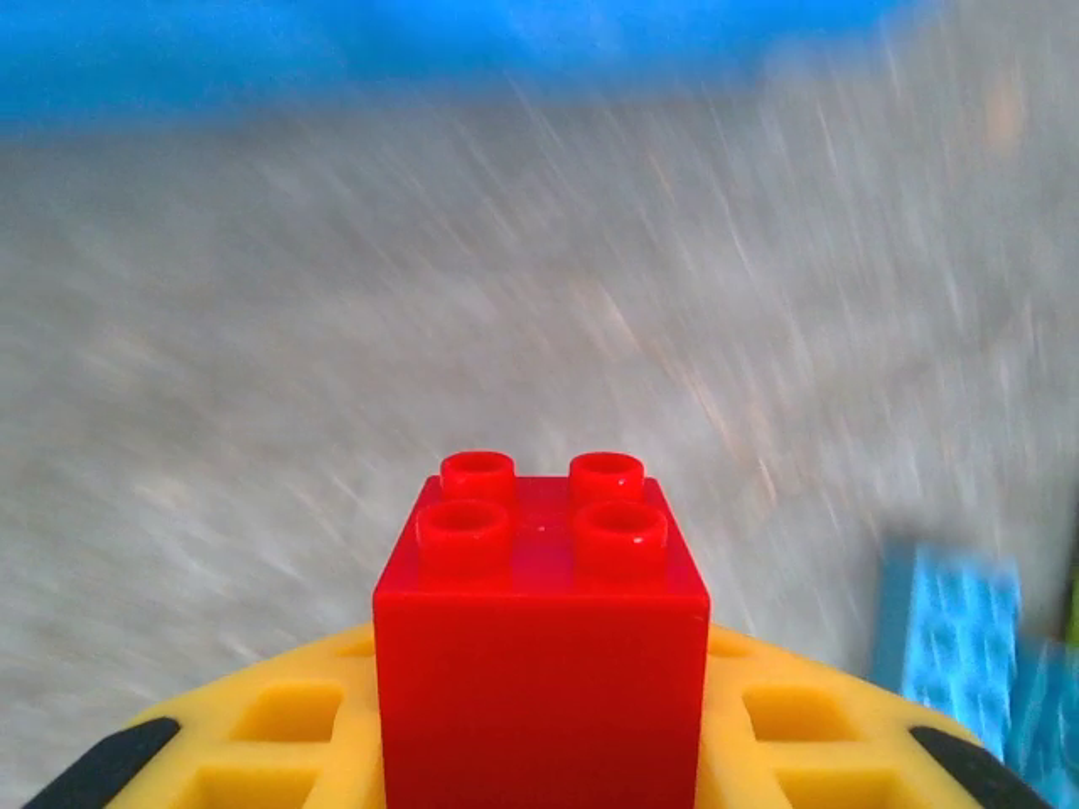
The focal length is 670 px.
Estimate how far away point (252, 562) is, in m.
0.203
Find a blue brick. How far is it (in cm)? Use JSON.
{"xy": [950, 605], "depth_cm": 19.4}
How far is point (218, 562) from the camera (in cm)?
20.2
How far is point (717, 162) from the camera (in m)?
0.222
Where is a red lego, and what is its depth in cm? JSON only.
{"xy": [542, 602], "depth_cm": 5.4}
